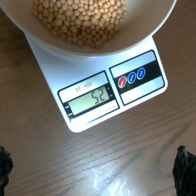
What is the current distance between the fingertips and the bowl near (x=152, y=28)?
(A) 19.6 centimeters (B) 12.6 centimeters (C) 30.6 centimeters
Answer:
(B) 12.6 centimeters
